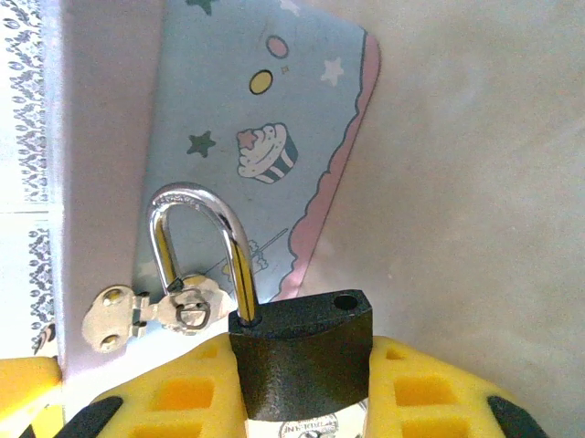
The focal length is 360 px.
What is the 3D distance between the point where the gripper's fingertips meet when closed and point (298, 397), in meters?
0.015

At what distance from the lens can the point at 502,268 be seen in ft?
0.245

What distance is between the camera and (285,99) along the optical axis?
0.299 ft

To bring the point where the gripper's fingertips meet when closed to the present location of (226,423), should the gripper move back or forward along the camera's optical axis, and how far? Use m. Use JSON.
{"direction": "back", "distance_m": 0.034}

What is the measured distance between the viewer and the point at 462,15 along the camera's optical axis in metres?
0.080

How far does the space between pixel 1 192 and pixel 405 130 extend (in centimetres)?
76.7

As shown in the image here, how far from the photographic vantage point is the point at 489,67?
75 millimetres

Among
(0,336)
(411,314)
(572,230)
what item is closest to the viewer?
(572,230)

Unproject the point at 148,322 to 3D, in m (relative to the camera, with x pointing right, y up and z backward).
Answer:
(-0.044, -0.030, -0.109)

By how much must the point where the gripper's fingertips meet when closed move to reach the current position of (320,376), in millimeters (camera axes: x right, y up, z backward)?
(5, 5, 22)

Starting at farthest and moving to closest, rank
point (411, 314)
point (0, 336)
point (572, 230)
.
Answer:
point (0, 336) → point (411, 314) → point (572, 230)

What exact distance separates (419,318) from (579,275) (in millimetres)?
37

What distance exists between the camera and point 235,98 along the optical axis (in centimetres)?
8.4

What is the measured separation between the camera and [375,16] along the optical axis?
0.329 ft

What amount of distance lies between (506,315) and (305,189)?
62 mm

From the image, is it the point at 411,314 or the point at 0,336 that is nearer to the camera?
the point at 411,314

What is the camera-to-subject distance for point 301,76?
0.090 metres

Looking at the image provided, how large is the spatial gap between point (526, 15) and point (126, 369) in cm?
14.1

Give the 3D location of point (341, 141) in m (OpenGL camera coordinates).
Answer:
(0.014, 0.024, -0.106)

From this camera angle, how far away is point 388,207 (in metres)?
0.099

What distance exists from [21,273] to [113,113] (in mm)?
760

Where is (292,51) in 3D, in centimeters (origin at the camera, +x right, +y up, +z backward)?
(0.0, 4.1, -8.6)

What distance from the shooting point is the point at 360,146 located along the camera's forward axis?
0.107m

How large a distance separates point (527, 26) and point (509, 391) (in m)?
0.074

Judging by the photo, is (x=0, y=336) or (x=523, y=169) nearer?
(x=523, y=169)

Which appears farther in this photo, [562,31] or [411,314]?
[411,314]

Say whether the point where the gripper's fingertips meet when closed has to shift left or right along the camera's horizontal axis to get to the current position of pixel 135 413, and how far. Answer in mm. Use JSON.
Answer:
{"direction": "left", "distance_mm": 27}
